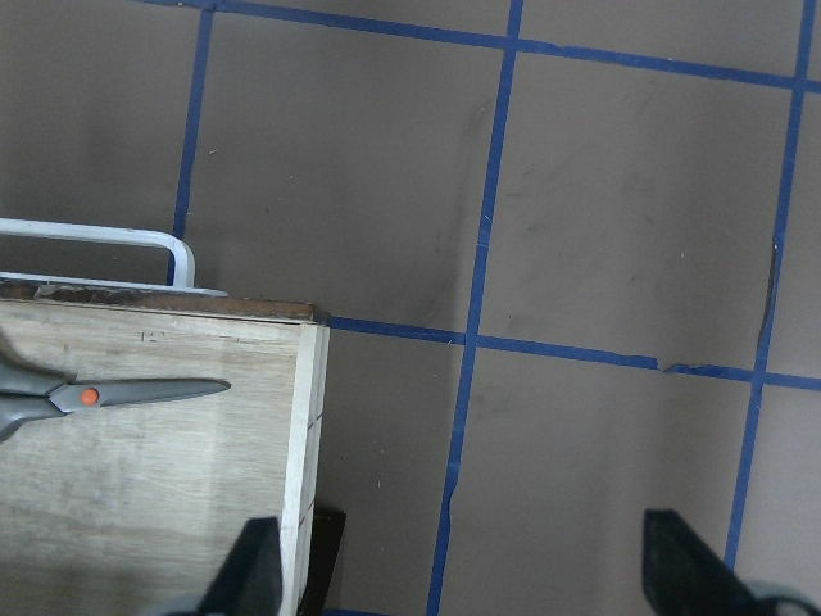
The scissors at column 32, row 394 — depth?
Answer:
approximately 13.9 inches
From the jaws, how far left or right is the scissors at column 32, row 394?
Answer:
9.5 inches left
